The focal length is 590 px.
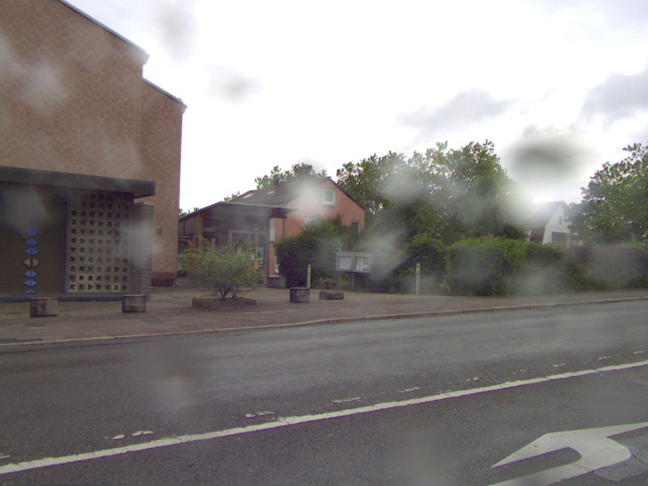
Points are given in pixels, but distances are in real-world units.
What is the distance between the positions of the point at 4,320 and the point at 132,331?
2.81 metres

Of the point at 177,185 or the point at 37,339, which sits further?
the point at 177,185

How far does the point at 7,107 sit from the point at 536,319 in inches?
763

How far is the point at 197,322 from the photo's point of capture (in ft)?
41.2

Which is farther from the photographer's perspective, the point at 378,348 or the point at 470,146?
the point at 470,146

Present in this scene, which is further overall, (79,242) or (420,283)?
(420,283)

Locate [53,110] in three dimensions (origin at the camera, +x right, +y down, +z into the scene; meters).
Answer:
(-10.66, -4.99, 22.11)

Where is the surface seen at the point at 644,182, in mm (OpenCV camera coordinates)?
(27901, -5109, 54609)

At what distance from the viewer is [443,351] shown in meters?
8.66

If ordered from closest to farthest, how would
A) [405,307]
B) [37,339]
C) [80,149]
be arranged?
[37,339] → [405,307] → [80,149]

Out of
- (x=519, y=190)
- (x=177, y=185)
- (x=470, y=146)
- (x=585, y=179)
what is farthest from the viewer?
(x=470, y=146)

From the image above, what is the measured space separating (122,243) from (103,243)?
0.69 metres

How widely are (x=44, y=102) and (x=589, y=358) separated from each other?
21021 mm

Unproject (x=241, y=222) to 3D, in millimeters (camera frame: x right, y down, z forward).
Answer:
(-4328, -1055, 30345)

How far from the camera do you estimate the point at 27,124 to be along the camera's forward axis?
21504 mm

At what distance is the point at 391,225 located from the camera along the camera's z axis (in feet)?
165

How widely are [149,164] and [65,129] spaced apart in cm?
522

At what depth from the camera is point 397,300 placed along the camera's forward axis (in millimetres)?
17448

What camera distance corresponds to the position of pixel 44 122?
2187 centimetres

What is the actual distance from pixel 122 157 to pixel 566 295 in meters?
17.6

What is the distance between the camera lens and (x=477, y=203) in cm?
4834

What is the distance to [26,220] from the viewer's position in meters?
18.3

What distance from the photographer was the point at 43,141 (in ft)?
71.8
